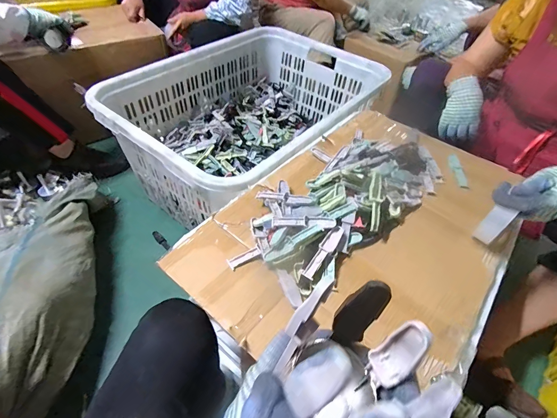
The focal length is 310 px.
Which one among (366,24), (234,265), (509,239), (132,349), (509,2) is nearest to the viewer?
(132,349)

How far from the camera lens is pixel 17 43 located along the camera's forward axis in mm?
874

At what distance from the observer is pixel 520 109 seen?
0.848 meters

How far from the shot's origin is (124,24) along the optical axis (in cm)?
124.5

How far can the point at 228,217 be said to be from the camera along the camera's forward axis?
563mm

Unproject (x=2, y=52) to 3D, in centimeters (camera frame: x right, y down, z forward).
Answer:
(-78.1, -44.1, 88.2)

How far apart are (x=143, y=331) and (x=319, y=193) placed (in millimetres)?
353

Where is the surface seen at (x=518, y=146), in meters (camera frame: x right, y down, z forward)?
(0.661, -0.172, 0.856)

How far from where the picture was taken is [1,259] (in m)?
0.678

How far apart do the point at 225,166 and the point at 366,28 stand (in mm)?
1136

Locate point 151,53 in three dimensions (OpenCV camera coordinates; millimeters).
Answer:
(-498, -609, 1220)

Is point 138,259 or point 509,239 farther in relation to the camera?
point 138,259

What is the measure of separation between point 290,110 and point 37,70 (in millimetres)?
893

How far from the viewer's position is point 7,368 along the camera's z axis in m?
0.555

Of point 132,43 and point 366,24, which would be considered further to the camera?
point 366,24

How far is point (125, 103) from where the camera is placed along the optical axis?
93.3cm

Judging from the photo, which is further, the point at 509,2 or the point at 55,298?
the point at 509,2

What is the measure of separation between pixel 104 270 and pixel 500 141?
3.873 ft

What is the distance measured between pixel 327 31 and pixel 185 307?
1422 mm

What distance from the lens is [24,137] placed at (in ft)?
3.362

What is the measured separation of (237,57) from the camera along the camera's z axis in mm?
1204

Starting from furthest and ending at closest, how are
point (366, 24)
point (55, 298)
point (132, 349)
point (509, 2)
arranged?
1. point (366, 24)
2. point (509, 2)
3. point (55, 298)
4. point (132, 349)

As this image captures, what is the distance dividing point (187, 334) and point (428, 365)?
32.3cm
